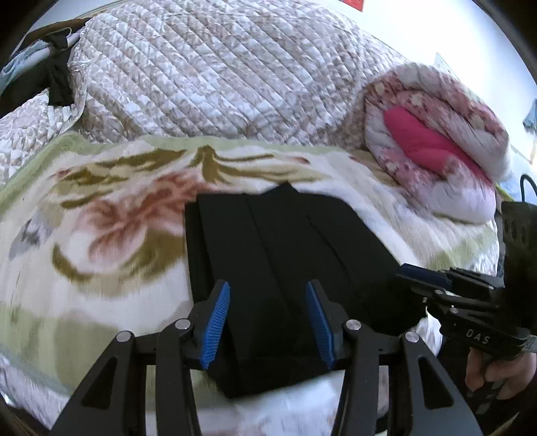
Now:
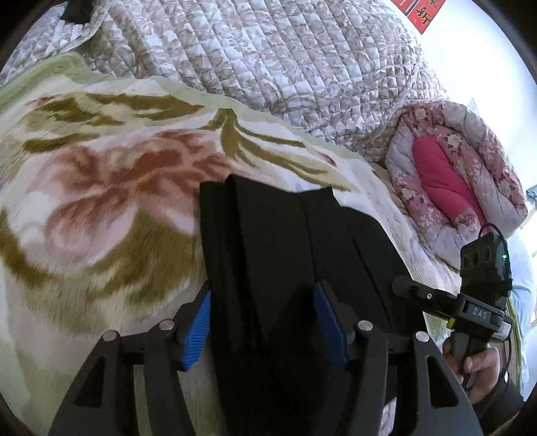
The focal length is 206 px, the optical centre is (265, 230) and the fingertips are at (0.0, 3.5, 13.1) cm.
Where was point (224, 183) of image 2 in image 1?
[196, 201]
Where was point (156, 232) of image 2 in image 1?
[159, 237]
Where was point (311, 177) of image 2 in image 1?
[281, 179]
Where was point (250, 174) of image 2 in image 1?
[225, 190]
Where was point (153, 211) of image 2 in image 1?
[156, 226]
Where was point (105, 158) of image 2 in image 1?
[120, 205]
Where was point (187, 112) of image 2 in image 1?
[173, 158]
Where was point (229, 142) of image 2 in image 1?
[208, 171]
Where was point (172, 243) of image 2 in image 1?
[169, 241]
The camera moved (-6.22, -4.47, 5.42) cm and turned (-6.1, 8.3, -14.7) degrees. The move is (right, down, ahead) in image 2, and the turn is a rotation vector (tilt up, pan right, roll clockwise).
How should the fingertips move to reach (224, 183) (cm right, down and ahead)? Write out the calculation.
Same point in image 1: (196, 201)
Lens distortion: small
Without the rotation = (196, 201) rotated by (6.1, -8.3, 14.7) degrees = (173, 154)
Shift in x = 173 - 224 = -51 px
Pixels from centre = 173 - 265 = -92 px
Depth = (focal length × move right - pixels from centre × move ahead) / shift = (206 × (-6.22) - (-92) × 5.42) / (-51) = (-1281.32 - (-498.64)) / (-51) = -782.68 / (-51) = 15.3 cm
Right of the camera = (x - centre x) × depth / focal length = (224 - 265) × 15.3 / 206 = -3.0 cm
Down from the camera = (y - centre y) × depth / focal length = (183 - 230) × 15.3 / 206 = -3.5 cm
Offset = (right, down, depth) - fingertips = (-3.0, -3.5, 15.3) - (0.0, 3.5, 13.1) = (-3.0, -7.0, 2.2) cm
Would closing now pinch that exact spot? no
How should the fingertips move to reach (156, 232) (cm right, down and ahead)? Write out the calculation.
Same point in image 1: (159, 237)
Lens distortion: large, but it has little effect on this depth
Without the rotation = (159, 237) rotated by (6.1, -8.3, 14.7) degrees = (122, 181)
Shift in y = 181 - 232 = -51 px
Pixels from centre = 181 - 230 = -49 px
Depth = (focal length × move down - pixels from centre × move ahead) / shift = (206 × (-4.47) - (-49) × 5.42) / (-51) = (-920.82 - (-265.58)) / (-51) = -655.24 / (-51) = 12.8 cm
Right of the camera ≈ -7.5 cm
Down from the camera ≈ 0.2 cm
Offset = (right, down, depth) - fingertips = (-7.5, 0.2, 12.8) - (0.0, 3.5, 13.1) = (-7.5, -3.3, -0.3) cm
Would closing now pinch that exact spot? no
